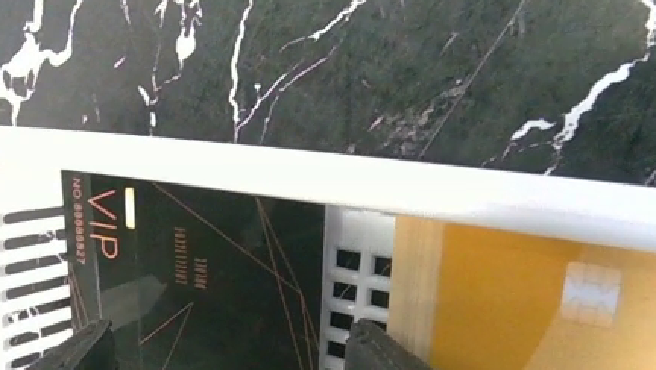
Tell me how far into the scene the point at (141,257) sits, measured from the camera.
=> Approx. 170 mm
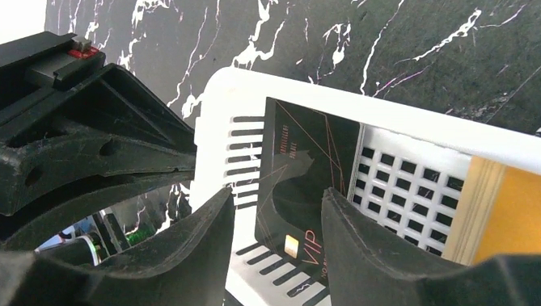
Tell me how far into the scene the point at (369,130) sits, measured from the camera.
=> Approx. 148 mm
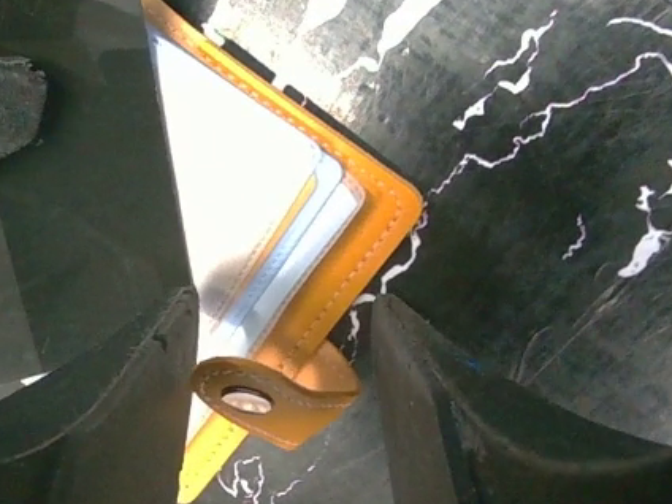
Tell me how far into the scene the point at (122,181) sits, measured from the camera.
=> Approx. 135 mm
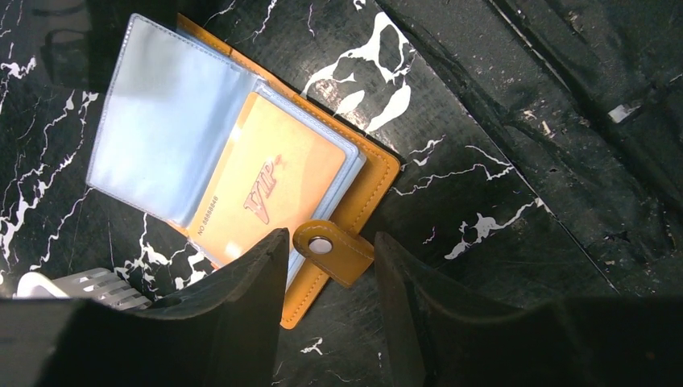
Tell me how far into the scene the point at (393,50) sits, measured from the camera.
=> Approx. 146 mm
